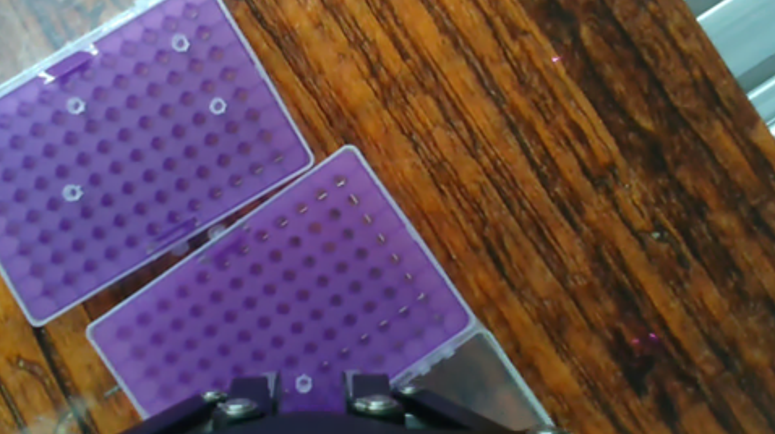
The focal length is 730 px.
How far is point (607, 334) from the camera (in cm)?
31.3
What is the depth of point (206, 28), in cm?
27.0
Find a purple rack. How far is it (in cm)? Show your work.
Position in the image: (128, 148)
Edges: (64, 58), (174, 244)
Span in pixels = sqrt((174 - 64)**2 + (244 - 58)**2) = 216 px
Physical span ~ 7.9 cm
Depth = focal length * physical span / span in pixels = 730 * 7.9 / 216 = 26.7 cm
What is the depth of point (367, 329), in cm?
26.9
